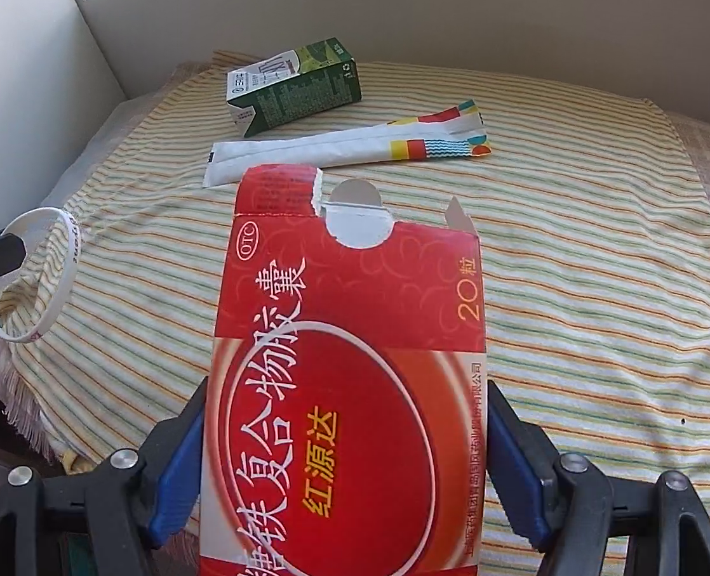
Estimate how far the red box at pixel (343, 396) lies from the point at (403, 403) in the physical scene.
approx 15 mm

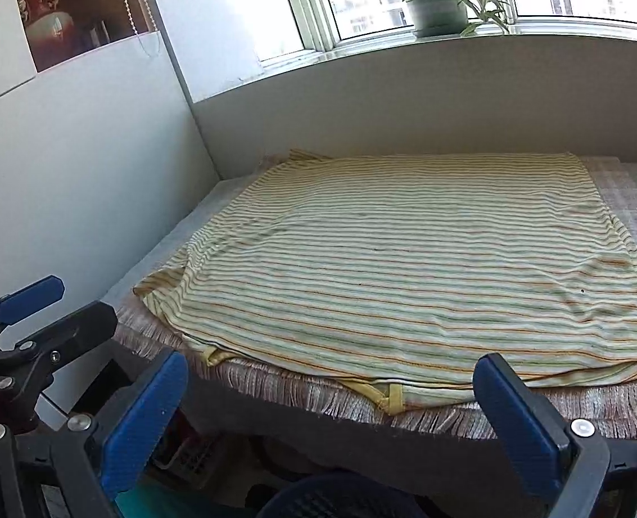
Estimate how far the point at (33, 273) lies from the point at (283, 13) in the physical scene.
approx 1191 mm

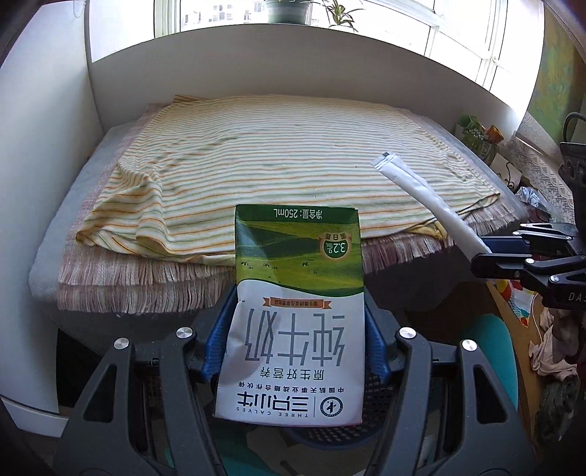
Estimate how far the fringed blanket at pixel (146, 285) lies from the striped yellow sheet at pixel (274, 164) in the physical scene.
approx 166 mm

